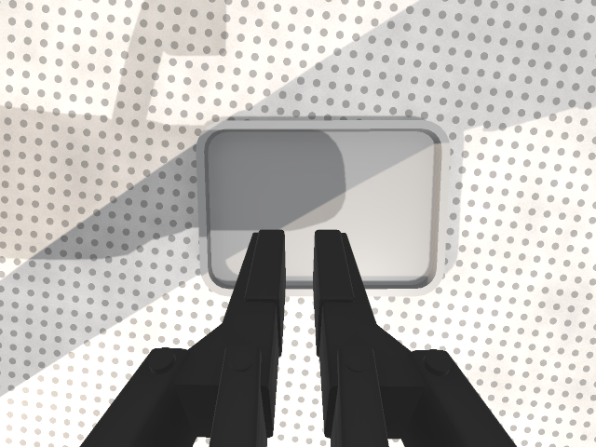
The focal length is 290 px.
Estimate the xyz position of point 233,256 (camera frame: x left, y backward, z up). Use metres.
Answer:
(0.042, -0.189, -0.021)

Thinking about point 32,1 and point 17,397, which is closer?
point 32,1

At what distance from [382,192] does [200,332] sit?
153mm

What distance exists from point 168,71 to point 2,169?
0.410ft

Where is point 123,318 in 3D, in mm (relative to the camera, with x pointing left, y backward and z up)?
(118, -196, -64)

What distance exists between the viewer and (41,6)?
177 mm

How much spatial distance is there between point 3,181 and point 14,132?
0.105 feet

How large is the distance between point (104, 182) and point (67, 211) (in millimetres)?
32

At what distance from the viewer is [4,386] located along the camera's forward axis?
0.201 meters

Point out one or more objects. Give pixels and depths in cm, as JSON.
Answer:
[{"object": "tray", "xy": [326, 190], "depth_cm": 18.4}]

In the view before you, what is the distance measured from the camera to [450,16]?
17.7 cm

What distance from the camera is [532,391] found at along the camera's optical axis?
20.0cm

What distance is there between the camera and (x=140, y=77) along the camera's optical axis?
18.1 centimetres

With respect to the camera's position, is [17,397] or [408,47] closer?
[408,47]

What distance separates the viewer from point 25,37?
179 mm

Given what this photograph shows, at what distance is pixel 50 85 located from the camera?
0.181 metres

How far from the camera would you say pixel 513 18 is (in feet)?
0.580
